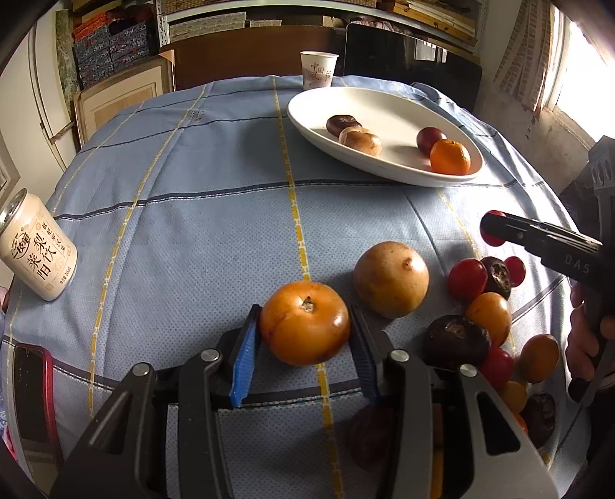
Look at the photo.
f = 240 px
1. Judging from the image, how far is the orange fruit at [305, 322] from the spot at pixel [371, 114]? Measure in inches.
13
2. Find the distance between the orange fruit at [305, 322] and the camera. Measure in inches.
4
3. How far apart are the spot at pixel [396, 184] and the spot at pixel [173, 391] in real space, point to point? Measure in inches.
9
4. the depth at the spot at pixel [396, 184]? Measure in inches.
9
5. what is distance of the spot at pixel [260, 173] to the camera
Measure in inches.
8
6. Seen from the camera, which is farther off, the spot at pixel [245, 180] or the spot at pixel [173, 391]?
spot at pixel [245, 180]
